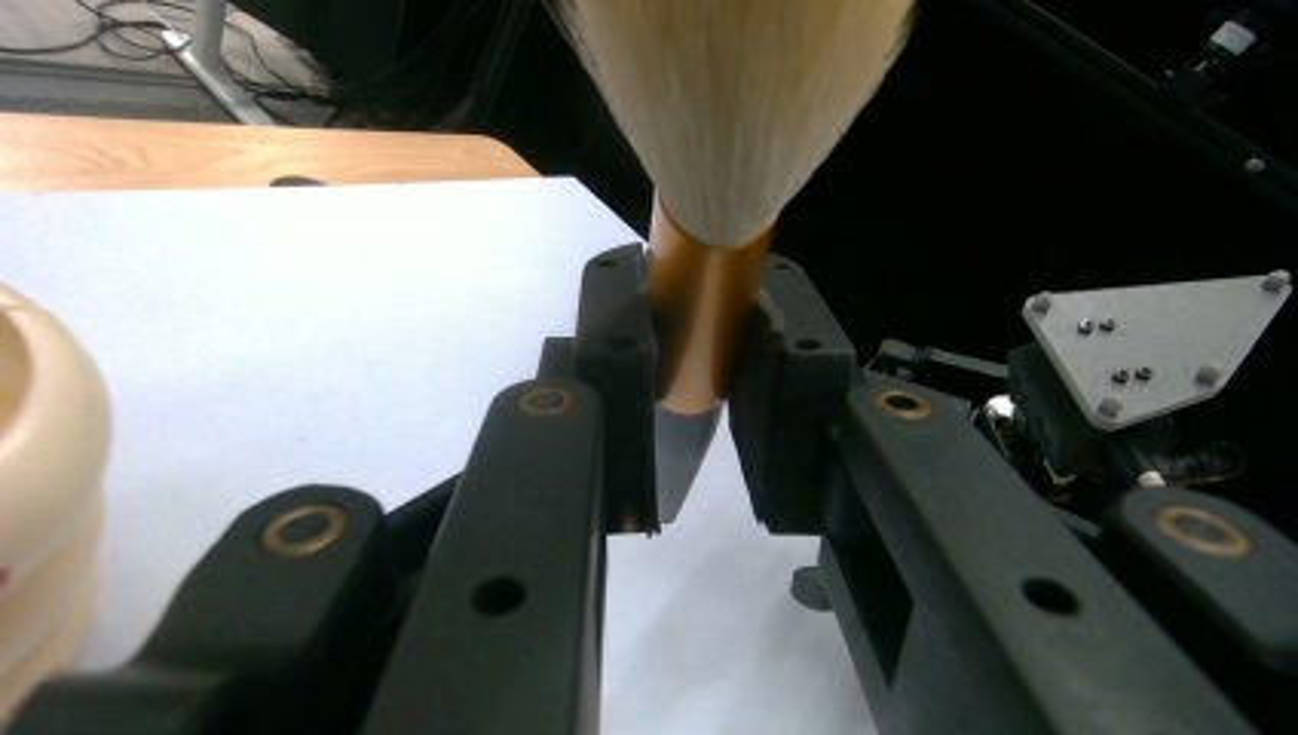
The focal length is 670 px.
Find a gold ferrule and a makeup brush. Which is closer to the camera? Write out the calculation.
Gold ferrule: at (705, 277), depth ~ 9.2 cm
Makeup brush: at (736, 81), depth ~ 7.0 cm
Depths: 7.0 < 9.2
Closer: makeup brush
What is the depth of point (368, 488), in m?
0.275
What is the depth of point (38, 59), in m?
1.360
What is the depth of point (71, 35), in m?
1.477
